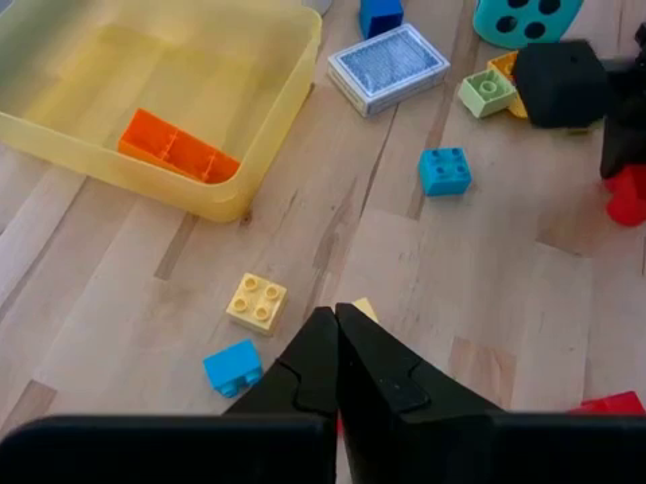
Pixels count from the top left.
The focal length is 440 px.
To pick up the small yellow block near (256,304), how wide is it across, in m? roughly 0.032 m
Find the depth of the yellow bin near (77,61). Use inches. I'd say 16.6 in.
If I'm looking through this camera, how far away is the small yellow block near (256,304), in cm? It's about 29.4 cm away.
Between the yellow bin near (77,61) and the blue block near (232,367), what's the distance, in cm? Straight line: 34.7 cm.
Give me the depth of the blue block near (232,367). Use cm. Estimated at 26.4 cm.
